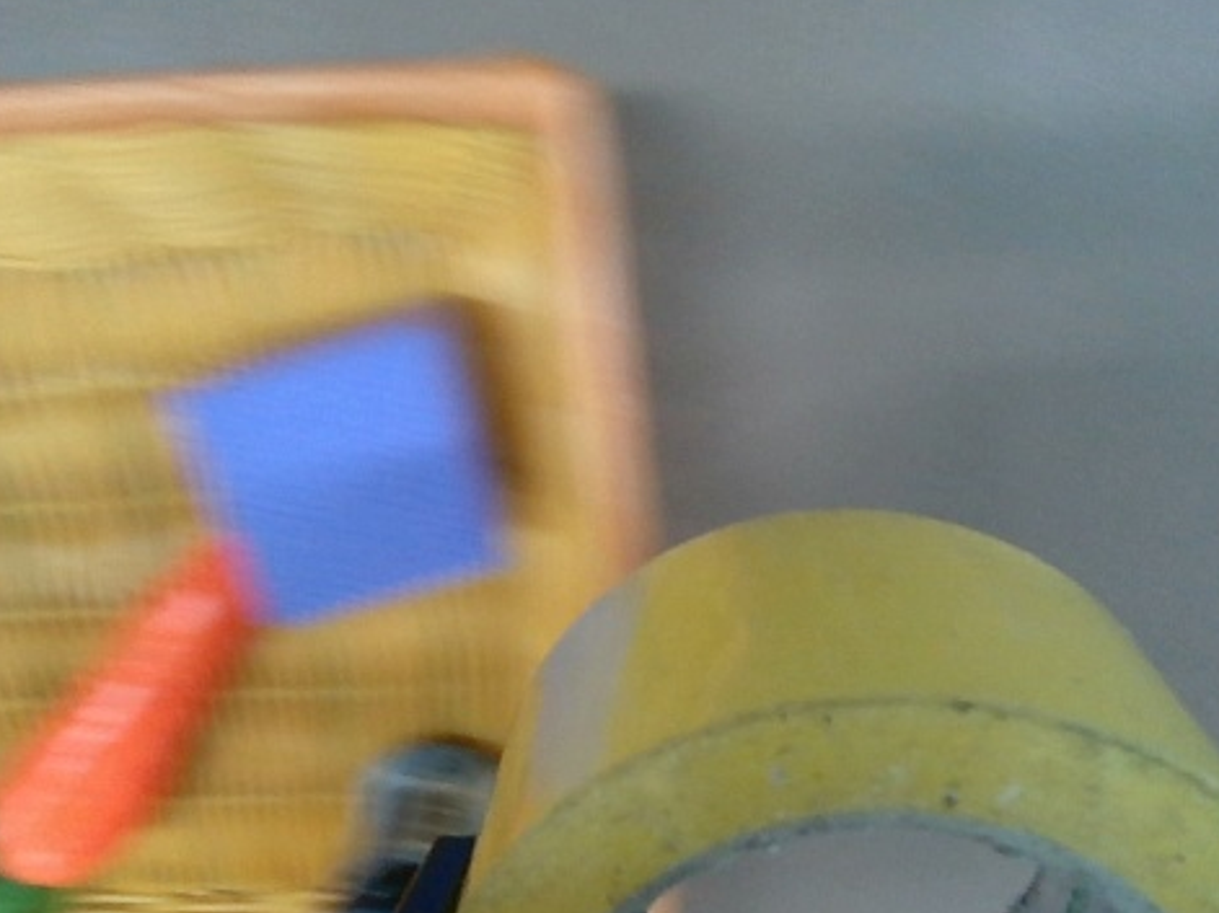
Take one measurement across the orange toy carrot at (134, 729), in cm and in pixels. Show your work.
True size ~ 3.6 cm
Edge pixels: (79, 683), (179, 766)
Size in pixels = sqrt((179 - 79)**2 + (766 - 683)**2) = 130 px
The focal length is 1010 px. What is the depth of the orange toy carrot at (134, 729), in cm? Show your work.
Distance = focal length * true size / size in pixels = 1010 * 3.6 / 130 = 28.0 cm
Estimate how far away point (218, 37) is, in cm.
25.2
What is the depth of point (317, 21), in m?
0.25
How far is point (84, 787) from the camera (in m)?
0.28
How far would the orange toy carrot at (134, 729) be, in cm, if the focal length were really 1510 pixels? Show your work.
Distance = focal length * true size / size in pixels = 1510 * 3.6 / 130 = 41.8 cm
